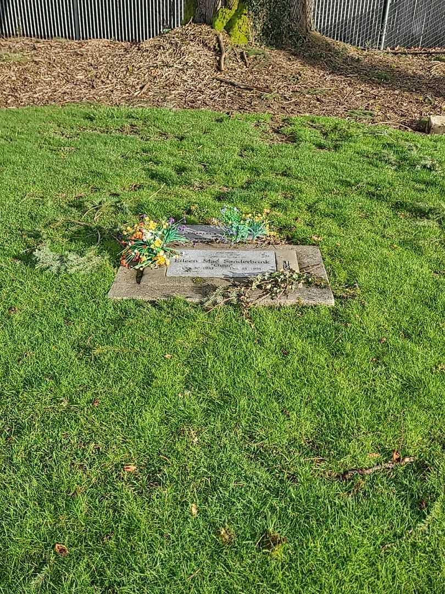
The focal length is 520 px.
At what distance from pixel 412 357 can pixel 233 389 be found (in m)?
1.27

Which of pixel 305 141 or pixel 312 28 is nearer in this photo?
pixel 305 141

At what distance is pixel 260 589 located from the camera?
2.23 metres

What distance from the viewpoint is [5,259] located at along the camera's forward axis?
4750 millimetres

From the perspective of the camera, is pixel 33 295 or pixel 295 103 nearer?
pixel 33 295

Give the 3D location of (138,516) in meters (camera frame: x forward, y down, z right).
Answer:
(2.52, 1.07, -0.41)

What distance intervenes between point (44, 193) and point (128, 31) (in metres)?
9.83

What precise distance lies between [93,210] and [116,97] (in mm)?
5259

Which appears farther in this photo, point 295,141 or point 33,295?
point 295,141

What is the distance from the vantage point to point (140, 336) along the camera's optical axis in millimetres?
3746

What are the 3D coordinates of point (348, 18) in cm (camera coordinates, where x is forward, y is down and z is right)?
(1404, -758, 342)

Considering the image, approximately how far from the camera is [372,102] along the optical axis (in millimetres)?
9492

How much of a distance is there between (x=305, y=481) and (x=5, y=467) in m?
1.61

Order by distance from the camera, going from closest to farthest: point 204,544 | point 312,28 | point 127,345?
point 204,544
point 127,345
point 312,28

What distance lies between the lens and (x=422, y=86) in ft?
34.1

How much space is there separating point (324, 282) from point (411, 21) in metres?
13.3

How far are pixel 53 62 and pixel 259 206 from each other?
837cm

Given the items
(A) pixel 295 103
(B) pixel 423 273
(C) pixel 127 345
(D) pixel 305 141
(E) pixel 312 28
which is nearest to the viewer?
(C) pixel 127 345

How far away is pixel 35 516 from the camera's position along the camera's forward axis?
8.30ft

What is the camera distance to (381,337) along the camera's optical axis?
3.72 m

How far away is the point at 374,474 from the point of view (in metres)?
2.72

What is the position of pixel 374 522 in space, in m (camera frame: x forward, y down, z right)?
(2.48, 1.08, 0.73)

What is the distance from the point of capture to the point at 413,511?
2531mm
